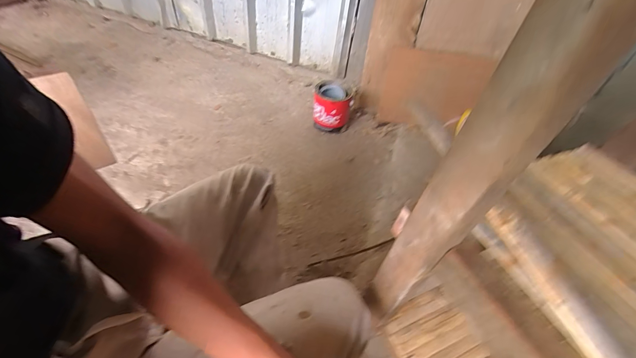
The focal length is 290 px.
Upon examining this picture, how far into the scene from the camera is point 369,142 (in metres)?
1.162

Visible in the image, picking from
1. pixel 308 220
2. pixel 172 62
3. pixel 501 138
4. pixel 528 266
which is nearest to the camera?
pixel 501 138

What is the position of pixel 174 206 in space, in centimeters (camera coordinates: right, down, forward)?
(-27.3, 5.2, 55.5)

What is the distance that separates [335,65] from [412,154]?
64.2 centimetres

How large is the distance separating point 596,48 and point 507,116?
6.8cm

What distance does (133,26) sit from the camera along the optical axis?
1654mm

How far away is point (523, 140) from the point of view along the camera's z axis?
23.9 centimetres

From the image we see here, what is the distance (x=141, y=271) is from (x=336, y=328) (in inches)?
10.88

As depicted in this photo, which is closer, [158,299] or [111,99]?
[158,299]

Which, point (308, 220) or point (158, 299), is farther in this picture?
point (308, 220)

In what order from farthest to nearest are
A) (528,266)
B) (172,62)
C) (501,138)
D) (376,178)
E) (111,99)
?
(172,62)
(111,99)
(376,178)
(528,266)
(501,138)

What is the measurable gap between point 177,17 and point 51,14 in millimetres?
711

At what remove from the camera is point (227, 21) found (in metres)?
1.544

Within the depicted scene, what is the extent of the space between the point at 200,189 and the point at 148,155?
0.578 meters

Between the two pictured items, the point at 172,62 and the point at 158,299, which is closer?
the point at 158,299

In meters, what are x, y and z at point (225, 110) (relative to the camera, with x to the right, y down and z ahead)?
(-0.392, -0.289, 1.239)

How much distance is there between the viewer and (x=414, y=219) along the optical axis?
0.384 m

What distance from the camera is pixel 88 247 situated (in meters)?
0.304

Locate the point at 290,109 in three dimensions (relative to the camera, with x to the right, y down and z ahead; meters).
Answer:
(-0.122, -0.310, 1.295)

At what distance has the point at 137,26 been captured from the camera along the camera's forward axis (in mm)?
1651

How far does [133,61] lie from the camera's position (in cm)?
143.6

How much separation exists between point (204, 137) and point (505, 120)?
1.054 m

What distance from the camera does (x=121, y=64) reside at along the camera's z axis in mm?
1409
